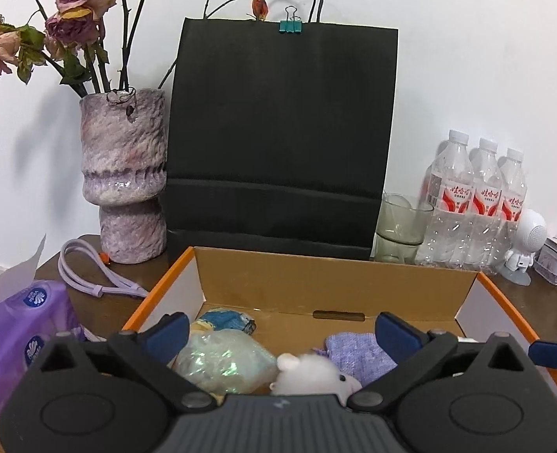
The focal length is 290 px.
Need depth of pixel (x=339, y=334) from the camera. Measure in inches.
10.5

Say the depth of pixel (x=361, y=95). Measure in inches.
11.4

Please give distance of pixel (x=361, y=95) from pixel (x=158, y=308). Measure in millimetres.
292

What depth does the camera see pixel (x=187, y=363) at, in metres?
0.183

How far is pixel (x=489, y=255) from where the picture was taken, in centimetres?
42.5

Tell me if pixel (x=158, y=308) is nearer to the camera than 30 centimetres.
yes

